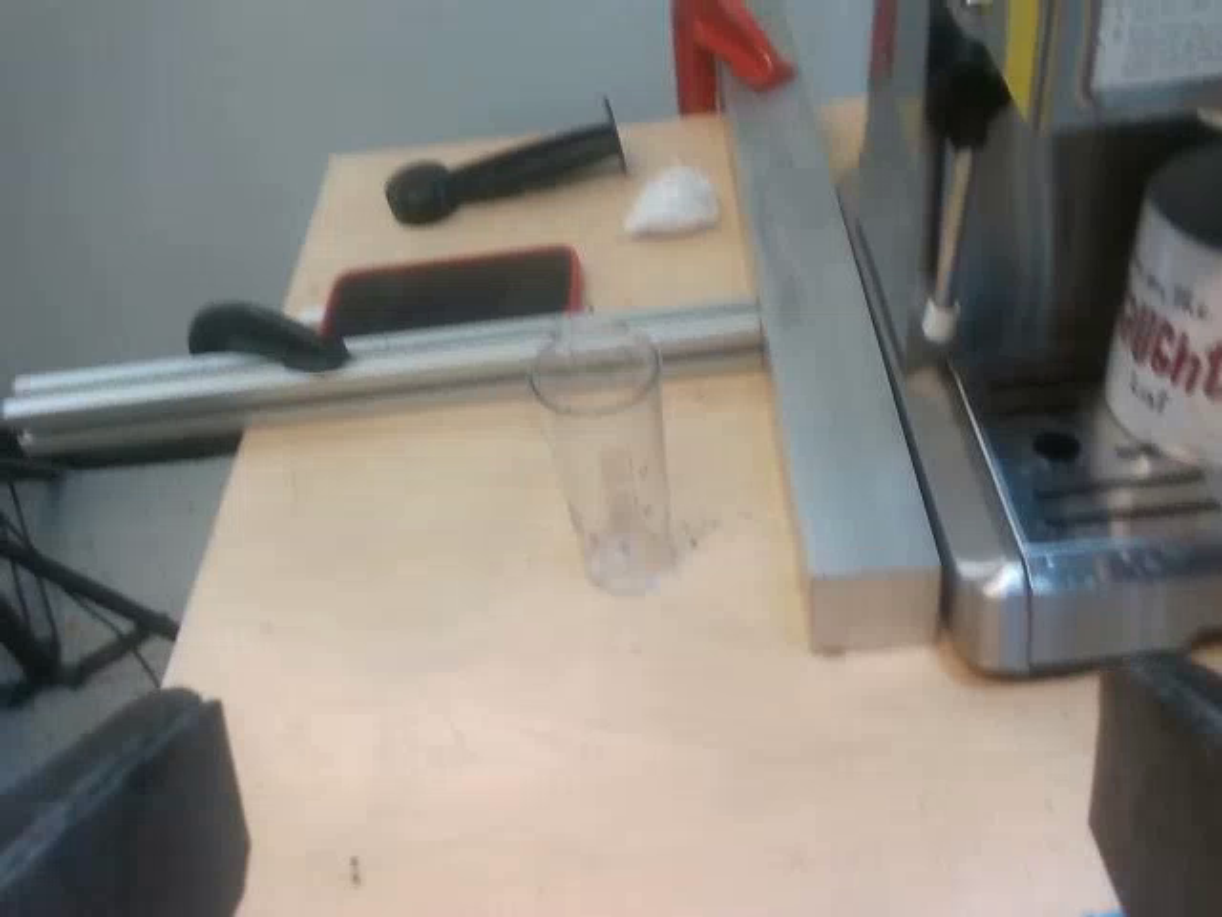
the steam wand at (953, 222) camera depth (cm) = 45.3
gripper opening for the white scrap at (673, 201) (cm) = 5.2
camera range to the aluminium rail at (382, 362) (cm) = 60.1
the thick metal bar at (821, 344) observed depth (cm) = 53.6
